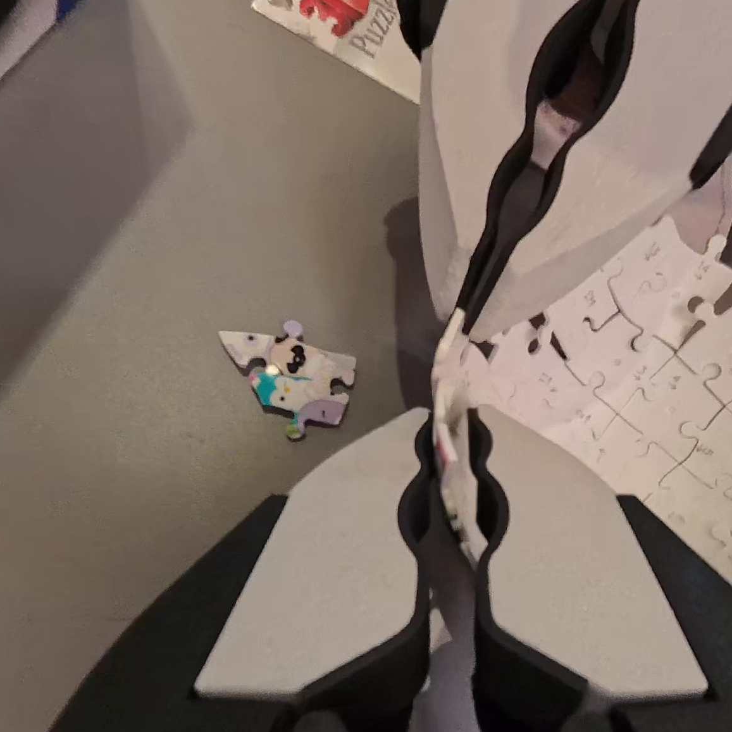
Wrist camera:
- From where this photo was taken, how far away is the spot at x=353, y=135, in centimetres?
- Approx. 20.4 centimetres
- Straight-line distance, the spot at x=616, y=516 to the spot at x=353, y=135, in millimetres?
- Approx. 170 millimetres
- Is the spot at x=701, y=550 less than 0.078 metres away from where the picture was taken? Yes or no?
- No
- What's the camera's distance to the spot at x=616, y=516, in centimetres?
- Approx. 8.0 centimetres
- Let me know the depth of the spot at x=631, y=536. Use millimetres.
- Approx. 75 millimetres
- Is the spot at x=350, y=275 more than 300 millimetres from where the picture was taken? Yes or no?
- No
